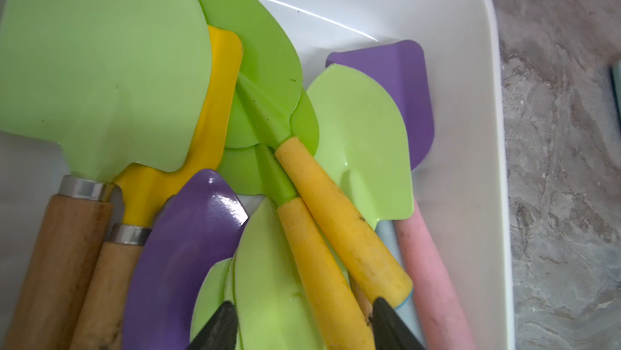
If the gripper closed right now aiming at the pink handle at x=451, y=344, on which side of the pink handle at x=451, y=344, from the camera's view, would the gripper close, right or left?
left
If the arm slides the wood handle at x=73, y=228 to the right in the image, does that move it away from or toward the pink handle at x=451, y=344?
toward
As a diptych made by cutting this image in two, which panel omits the wood handle at x=73, y=228, right or left?
right
